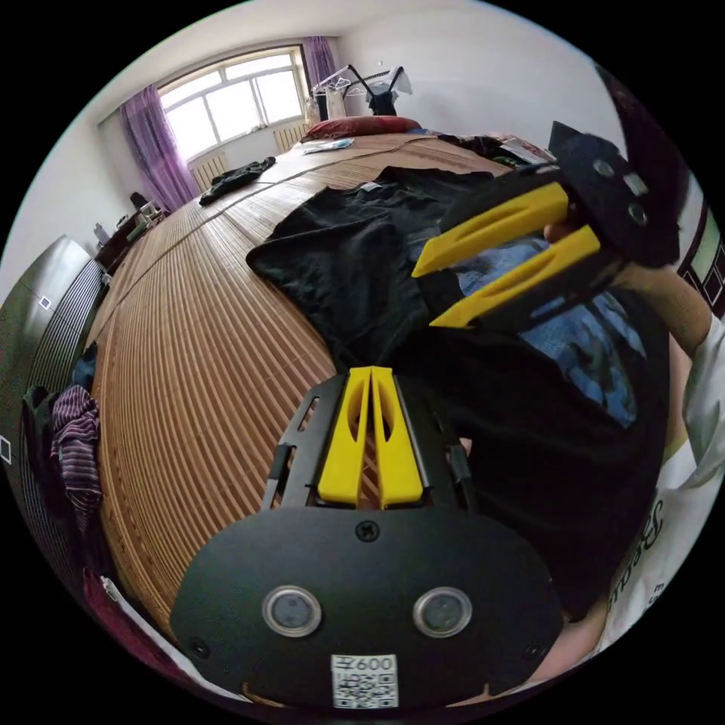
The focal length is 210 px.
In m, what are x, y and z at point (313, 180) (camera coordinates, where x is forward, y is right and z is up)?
(1.081, -0.361, 1.286)

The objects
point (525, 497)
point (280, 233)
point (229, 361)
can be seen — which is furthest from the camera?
point (280, 233)

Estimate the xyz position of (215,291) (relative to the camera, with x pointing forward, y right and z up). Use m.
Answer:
(0.660, -0.577, 0.298)

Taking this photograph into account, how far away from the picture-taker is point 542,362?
1.402 ft

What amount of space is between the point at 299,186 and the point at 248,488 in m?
1.627

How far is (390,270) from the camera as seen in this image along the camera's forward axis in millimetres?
599

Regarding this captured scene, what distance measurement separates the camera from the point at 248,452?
0.413 metres

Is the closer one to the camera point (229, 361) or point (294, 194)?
point (229, 361)

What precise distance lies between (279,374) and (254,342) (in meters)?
0.139

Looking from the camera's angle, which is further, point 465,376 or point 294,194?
point 294,194

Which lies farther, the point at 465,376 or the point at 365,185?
the point at 365,185

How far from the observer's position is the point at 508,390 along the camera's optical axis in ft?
1.396

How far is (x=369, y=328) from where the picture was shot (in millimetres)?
513

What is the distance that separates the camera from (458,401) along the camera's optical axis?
1.418 ft

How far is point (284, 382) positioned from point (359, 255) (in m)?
0.459

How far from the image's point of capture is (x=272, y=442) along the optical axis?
1.387ft

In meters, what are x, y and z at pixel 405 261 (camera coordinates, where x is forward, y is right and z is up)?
(0.613, 0.120, 0.340)

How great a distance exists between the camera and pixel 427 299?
540mm

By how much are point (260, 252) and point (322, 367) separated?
0.581 meters

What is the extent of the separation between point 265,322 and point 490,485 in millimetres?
698

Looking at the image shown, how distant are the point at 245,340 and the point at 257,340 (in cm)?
4.0

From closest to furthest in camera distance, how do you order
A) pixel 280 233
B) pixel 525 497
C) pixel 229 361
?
pixel 525 497, pixel 229 361, pixel 280 233

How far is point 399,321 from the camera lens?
51.1 cm
